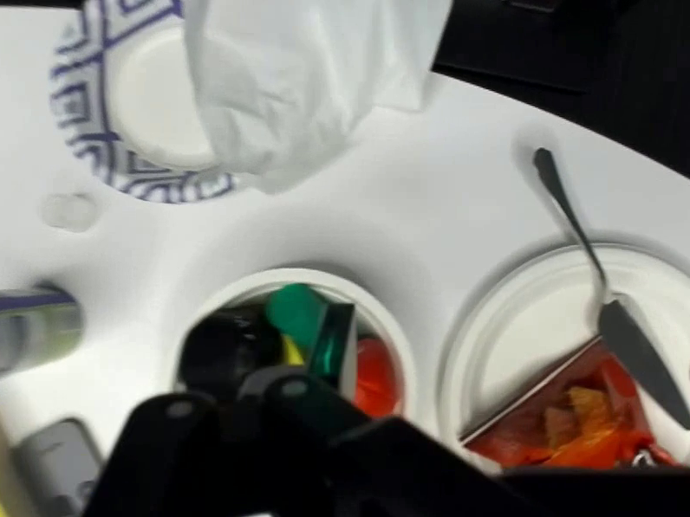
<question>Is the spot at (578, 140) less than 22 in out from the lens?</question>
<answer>Yep</answer>
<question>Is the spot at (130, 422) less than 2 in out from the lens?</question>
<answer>Nope</answer>
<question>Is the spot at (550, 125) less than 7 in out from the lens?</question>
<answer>Nope</answer>
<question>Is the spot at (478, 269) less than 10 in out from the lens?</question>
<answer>Nope</answer>
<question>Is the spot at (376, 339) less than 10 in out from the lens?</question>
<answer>Nope</answer>
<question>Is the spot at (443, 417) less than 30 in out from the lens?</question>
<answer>Yep</answer>
